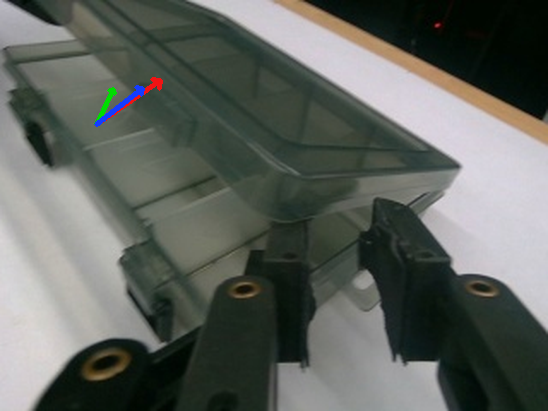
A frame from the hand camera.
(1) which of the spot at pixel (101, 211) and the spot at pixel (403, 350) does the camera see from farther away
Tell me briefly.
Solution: The spot at pixel (101, 211) lies farther out.
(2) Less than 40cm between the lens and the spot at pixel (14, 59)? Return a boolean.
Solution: True
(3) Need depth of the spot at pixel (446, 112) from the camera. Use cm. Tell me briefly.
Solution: About 31.2cm from the camera.
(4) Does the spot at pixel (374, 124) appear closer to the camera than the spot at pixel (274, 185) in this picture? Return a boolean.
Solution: False
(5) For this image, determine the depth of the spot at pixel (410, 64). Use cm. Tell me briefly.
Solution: Somewhere near 43.4cm.
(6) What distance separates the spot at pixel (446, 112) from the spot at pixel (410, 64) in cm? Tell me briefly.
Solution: approx 15.1cm
